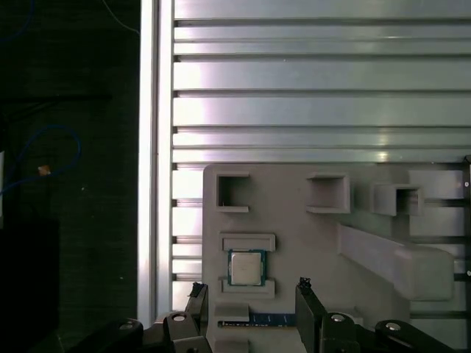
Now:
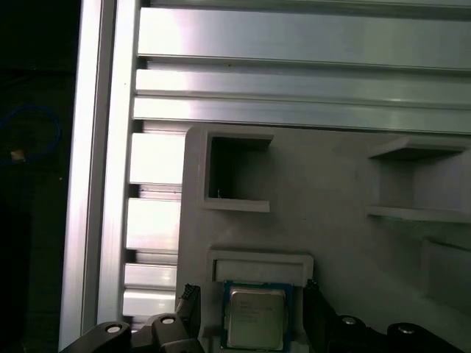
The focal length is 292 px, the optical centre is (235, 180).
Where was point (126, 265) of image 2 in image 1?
[173, 245]
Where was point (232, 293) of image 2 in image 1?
[233, 255]
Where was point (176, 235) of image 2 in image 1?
[200, 226]
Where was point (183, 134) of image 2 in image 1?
[201, 169]
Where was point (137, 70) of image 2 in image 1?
[173, 134]
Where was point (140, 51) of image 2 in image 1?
[174, 123]
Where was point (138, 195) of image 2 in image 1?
[177, 205]
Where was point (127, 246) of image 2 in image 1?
[173, 235]
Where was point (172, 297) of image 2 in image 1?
[200, 261]
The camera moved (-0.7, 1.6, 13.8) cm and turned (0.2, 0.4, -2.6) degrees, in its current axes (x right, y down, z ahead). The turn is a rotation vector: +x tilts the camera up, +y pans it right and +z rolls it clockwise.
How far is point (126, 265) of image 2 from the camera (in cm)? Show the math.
Same point in image 1: (173, 245)
Lens distortion: small
Without the rotation = (173, 245) rotated by (-0.2, -0.4, 2.6) degrees = (168, 243)
Shift in x = 168 - 126 = 42 px
Pixels from centre = 168 - 235 = -67 px
Depth = (focal length * move right - pixels from centre * move ahead) / shift = (292 * (-0.7) - (-67) * 13.8) / 42 = (-204.4 - (-924.6)) / 42 = 720.2 / 42 = 17.1 cm
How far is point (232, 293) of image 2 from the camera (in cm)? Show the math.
Same point in image 1: (233, 255)
Lens distortion: small
Without the rotation = (233, 255) rotated by (-0.2, -0.4, 2.6) degrees = (228, 256)
Shift in y = 256 - 293 = -37 px
Pixels from centre = 256 - 180 = 76 px
Depth = (focal length * move down - pixels from centre * move ahead) / shift = (292 * 1.6 - 76 * 13.8) / (-37) = (467.2 - 1048.8) / (-37) = -581.6 / (-37) = 15.7 cm
